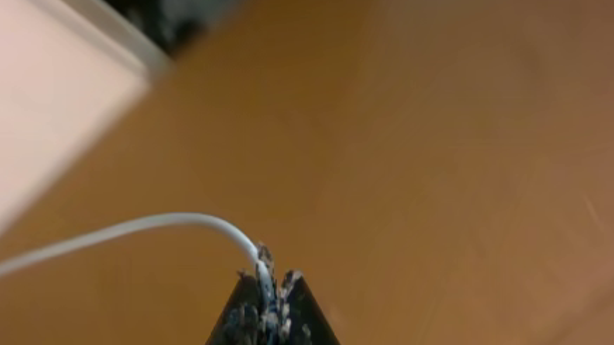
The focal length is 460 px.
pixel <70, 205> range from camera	0.48 m
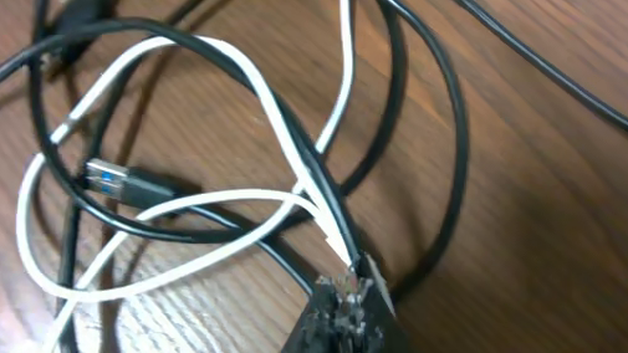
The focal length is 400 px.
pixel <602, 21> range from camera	0.17 m
